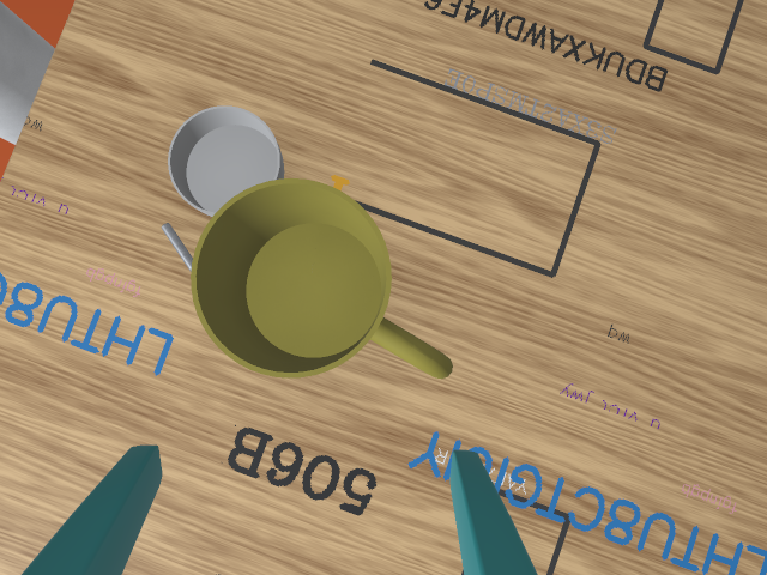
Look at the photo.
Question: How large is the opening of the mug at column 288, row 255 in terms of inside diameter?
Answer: about 6.7 centimeters

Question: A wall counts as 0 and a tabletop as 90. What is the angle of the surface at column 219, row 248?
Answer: about 0°

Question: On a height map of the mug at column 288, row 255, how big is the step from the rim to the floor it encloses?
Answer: about 8.0 centimeters

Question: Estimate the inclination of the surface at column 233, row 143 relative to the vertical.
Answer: about 90°

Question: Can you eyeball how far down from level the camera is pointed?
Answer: about 86°

